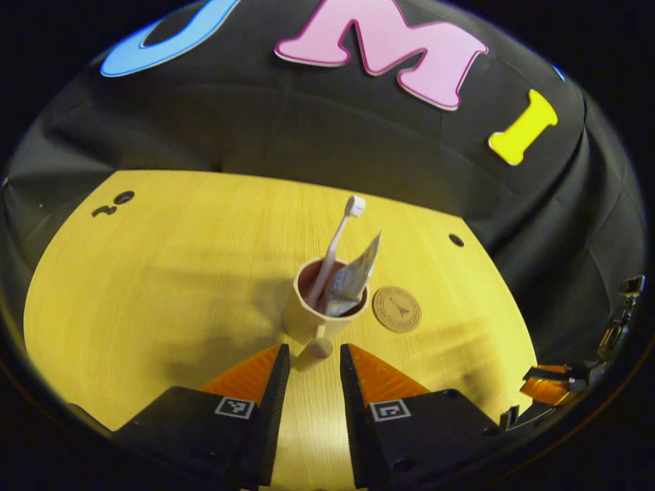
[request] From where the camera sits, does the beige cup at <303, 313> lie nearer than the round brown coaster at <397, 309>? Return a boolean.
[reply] true
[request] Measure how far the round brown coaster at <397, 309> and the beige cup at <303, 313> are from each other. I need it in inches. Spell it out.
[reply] seven inches
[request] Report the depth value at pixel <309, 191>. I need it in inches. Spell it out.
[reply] nineteen inches
